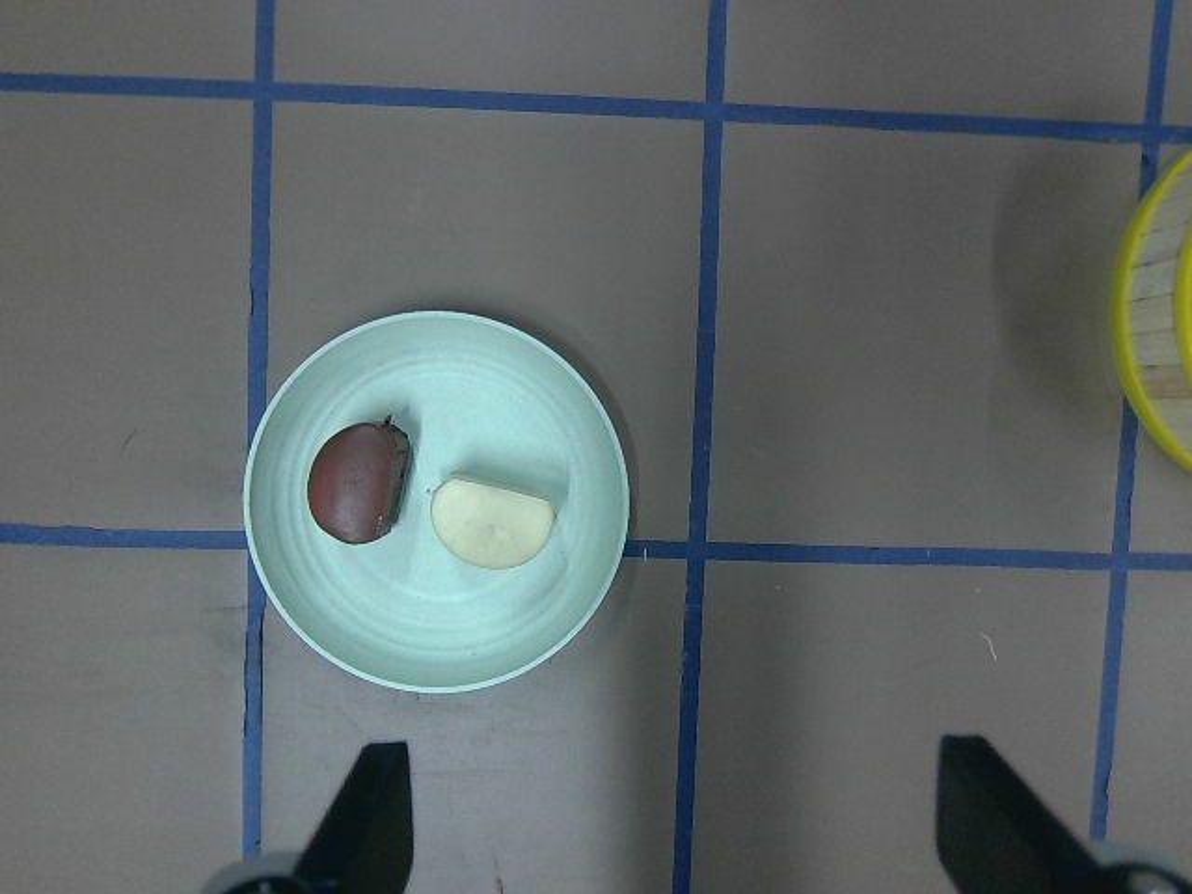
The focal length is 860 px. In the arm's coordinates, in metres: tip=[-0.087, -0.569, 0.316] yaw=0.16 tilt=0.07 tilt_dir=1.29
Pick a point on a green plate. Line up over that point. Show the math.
Green plate: pixel (490, 405)
Going straight down, the gripper lands at: (609, 532)
Offset right in the image ≈ -0.063 m
Offset up in the image ≈ 0.069 m
Image right, in the arm's axes = (cos(yaw), sin(yaw)) = (cos(0.16), sin(0.16)) = (0.987, 0.159)
Image up, in the arm's axes = (-sin(yaw), cos(yaw)) = (-0.159, 0.987)
Move = offset right * image right + offset up * image up = -0.063 * (0.987, 0.159) + 0.069 * (-0.159, 0.987) = (-0.073, 0.058) m
Goal = tip + move = (-0.087, -0.569) + (-0.073, 0.058) = (-0.160, -0.511) m
Length of the move = sqrt((-0.073)^2 + 0.058^2) = 0.093 m
Lined up already (within 0.02 m)? 0.093 >= 0.02, so no
